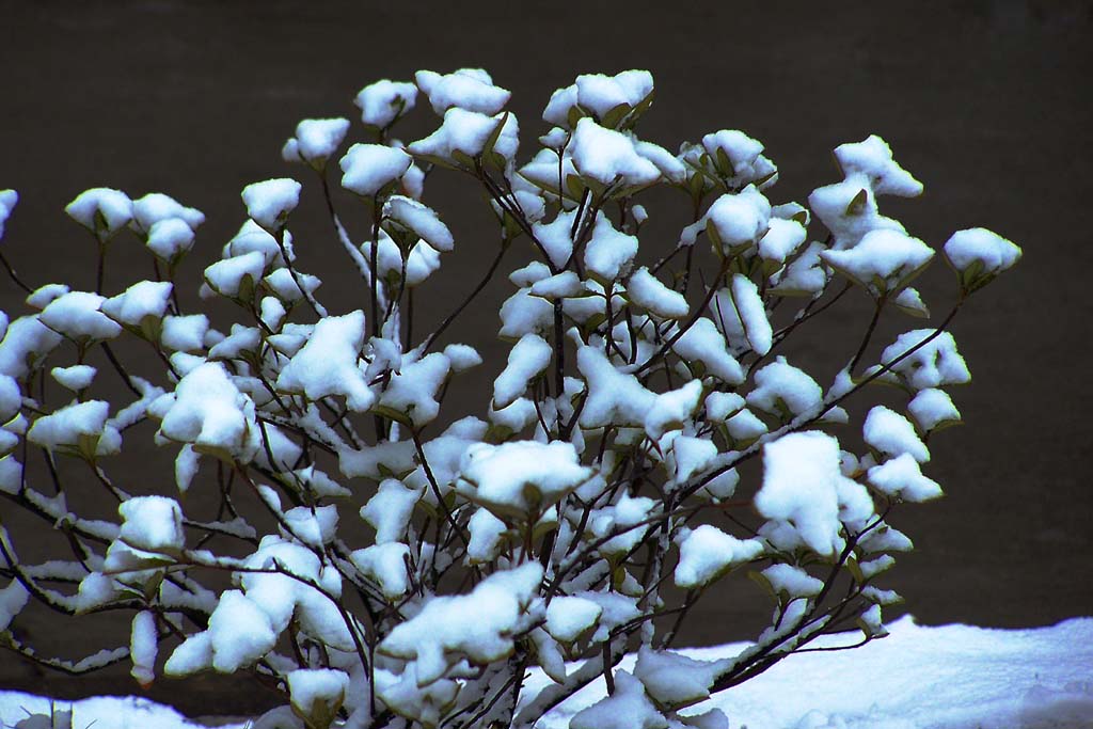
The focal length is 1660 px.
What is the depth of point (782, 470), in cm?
170.0
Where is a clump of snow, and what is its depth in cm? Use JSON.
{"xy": [465, 624], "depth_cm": 160.9}
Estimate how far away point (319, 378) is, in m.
1.817
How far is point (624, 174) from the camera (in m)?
1.816
